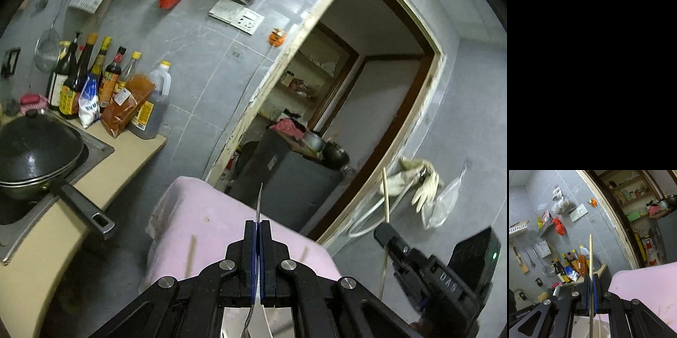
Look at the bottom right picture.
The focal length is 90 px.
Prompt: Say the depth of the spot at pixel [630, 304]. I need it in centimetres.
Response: 6.8 centimetres.

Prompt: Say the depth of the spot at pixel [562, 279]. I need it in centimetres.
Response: 85.5 centimetres.

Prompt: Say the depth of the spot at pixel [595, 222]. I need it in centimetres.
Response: 69.3 centimetres.

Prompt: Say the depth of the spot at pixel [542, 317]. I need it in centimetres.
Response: 4.8 centimetres.

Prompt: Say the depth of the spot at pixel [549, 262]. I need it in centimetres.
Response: 93.3 centimetres.

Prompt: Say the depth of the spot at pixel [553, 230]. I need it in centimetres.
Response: 92.6 centimetres.

